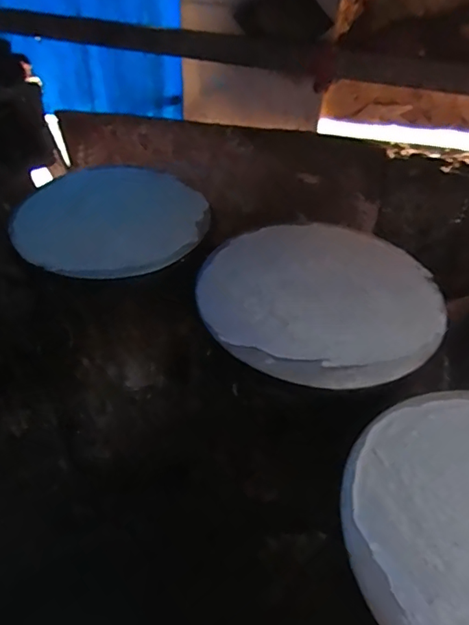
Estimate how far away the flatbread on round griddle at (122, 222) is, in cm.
95.9
